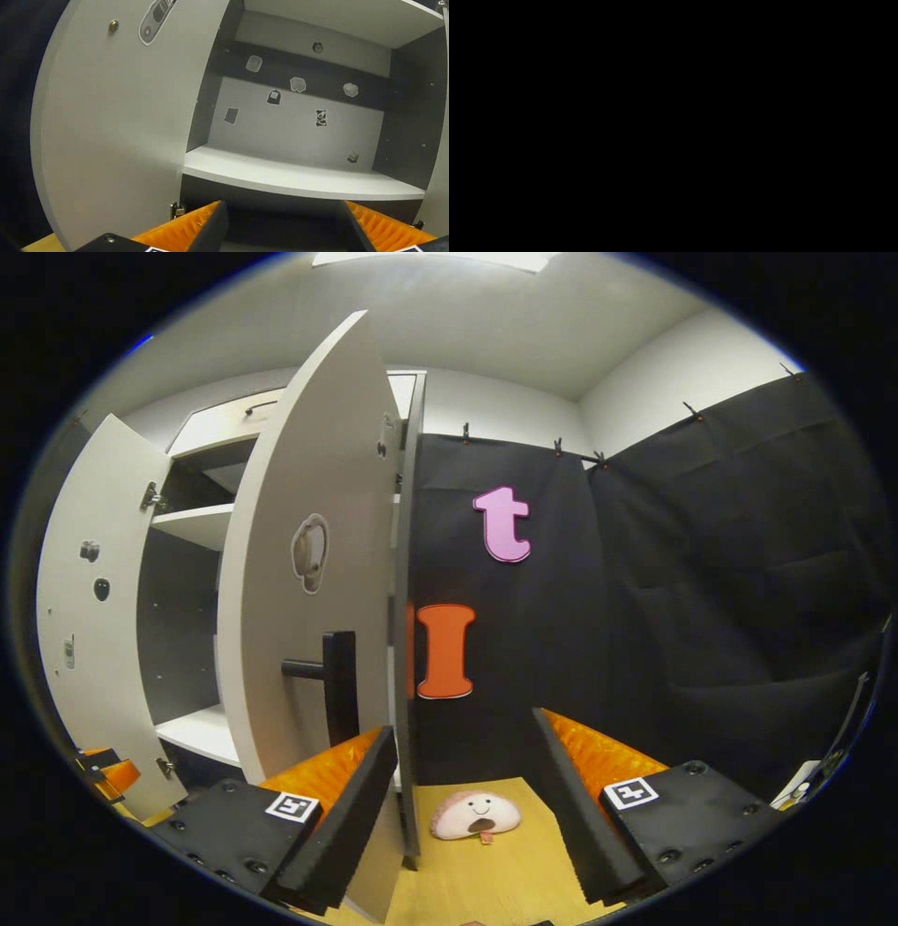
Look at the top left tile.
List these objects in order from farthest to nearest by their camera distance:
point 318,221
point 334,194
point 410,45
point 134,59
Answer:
point 318,221
point 410,45
point 334,194
point 134,59

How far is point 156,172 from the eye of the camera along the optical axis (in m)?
0.24

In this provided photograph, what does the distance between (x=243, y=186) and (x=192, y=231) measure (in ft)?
0.73

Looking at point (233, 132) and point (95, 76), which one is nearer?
point (95, 76)

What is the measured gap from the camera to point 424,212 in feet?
0.90

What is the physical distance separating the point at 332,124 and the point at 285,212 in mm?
323

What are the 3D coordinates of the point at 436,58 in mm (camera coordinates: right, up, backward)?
(459, 158, -301)

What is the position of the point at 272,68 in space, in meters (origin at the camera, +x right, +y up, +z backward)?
(0.125, 0.176, -0.570)

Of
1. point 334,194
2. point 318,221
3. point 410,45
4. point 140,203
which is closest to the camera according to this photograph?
point 140,203

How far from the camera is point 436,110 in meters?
0.30

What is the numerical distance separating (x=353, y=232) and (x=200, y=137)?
1.442ft

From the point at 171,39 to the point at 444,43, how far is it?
1.742 ft

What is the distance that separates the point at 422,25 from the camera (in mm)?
315

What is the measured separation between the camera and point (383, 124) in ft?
1.75

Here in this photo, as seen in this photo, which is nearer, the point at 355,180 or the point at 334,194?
the point at 334,194

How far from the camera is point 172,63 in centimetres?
21.4

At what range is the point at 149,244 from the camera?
95mm

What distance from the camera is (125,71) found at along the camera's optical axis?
0.474 feet

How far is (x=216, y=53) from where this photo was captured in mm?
432

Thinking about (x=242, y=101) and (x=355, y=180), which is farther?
(x=242, y=101)

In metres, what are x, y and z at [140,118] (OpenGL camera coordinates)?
(-0.074, 0.005, -0.185)

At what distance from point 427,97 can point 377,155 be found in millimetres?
269

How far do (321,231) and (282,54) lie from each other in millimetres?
569
